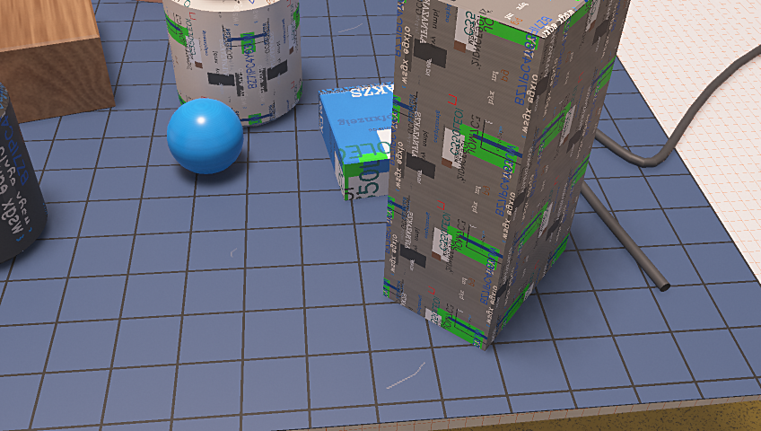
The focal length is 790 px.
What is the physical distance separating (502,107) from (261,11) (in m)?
0.205

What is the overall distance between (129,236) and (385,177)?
0.141 m

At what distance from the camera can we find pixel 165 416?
0.338 metres

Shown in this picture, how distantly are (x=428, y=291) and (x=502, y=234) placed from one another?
6.3 centimetres

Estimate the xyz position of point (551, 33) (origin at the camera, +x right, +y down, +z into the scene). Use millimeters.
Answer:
(57, -60, 262)

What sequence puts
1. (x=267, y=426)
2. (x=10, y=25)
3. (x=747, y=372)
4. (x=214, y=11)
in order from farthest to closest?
1. (x=10, y=25)
2. (x=214, y=11)
3. (x=747, y=372)
4. (x=267, y=426)

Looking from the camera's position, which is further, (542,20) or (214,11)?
(214,11)

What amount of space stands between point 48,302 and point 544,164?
0.244 m

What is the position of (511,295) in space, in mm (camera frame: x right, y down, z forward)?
(61, 37, 367)

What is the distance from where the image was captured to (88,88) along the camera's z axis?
19.25 inches

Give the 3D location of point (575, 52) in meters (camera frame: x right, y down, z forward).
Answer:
(0.072, -0.060, 0.292)

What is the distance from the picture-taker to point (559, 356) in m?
0.368

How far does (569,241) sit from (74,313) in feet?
0.836

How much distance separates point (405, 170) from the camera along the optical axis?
33.3 cm

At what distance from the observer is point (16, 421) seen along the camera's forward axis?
0.333m

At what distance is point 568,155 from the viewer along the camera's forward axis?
0.346m

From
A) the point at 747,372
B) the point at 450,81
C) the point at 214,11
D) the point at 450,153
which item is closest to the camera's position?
the point at 450,81

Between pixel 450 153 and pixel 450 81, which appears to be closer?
pixel 450 81

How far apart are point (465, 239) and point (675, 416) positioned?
984 mm

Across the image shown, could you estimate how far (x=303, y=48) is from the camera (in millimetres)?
567

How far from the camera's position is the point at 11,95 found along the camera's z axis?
0.474m

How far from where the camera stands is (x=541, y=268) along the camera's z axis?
1.289 feet

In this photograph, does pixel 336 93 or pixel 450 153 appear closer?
pixel 450 153
